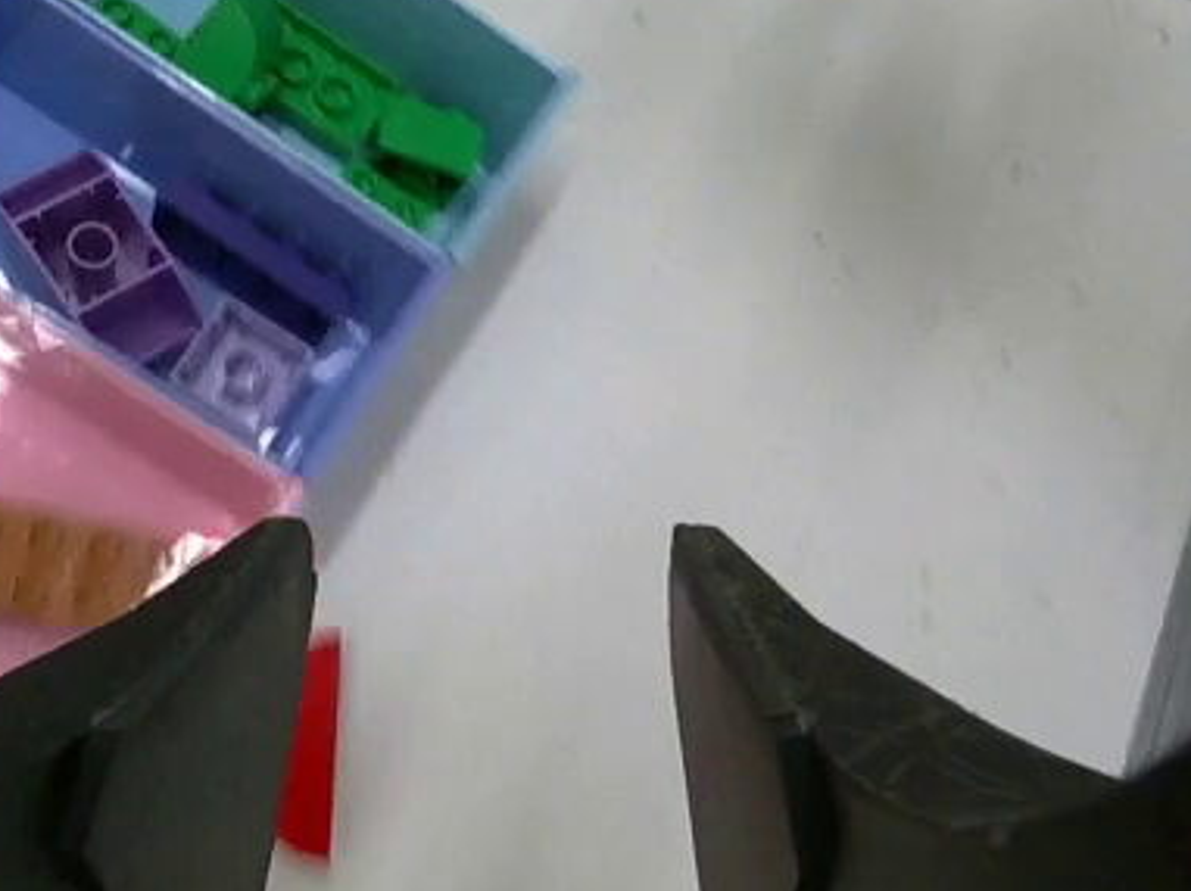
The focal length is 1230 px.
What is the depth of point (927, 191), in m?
0.493
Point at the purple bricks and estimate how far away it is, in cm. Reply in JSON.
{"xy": [148, 263], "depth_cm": 34.6}
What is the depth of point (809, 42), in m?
0.492
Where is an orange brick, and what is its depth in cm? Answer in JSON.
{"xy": [54, 565], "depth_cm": 34.2}
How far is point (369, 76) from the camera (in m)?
0.412
